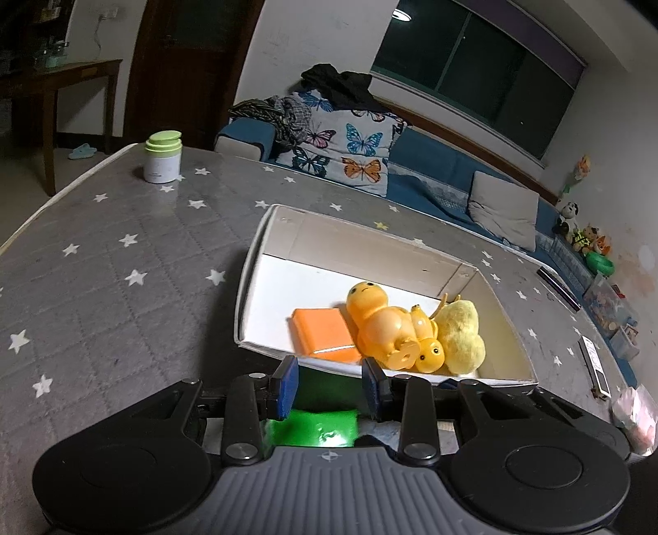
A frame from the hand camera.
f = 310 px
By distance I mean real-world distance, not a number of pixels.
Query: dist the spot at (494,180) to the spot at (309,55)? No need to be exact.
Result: Roughly 1.5 m.
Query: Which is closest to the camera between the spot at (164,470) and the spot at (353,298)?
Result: The spot at (164,470).
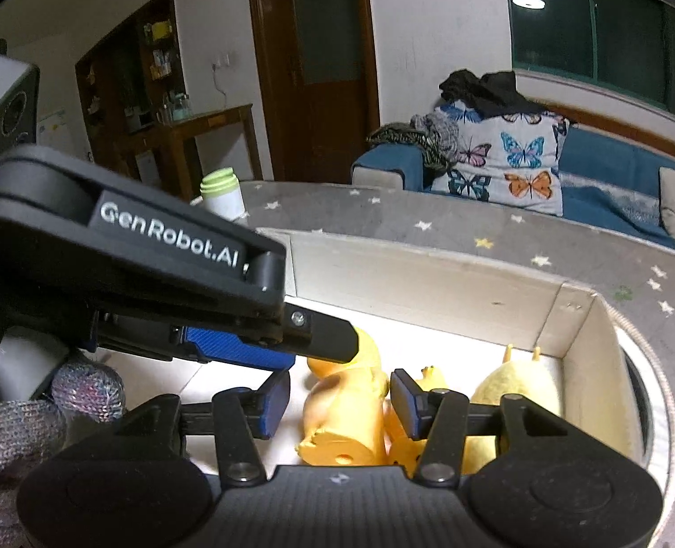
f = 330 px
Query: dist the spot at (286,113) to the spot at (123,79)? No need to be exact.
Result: Roughly 2.3 m.
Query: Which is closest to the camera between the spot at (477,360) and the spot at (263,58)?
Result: The spot at (477,360).
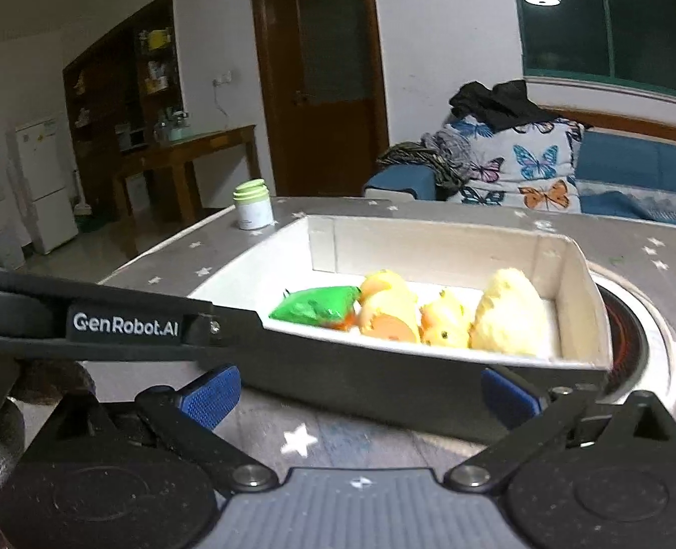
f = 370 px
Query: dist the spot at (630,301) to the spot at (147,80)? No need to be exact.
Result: Roughly 3.3 m.
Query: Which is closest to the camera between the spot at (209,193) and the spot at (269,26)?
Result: The spot at (269,26).
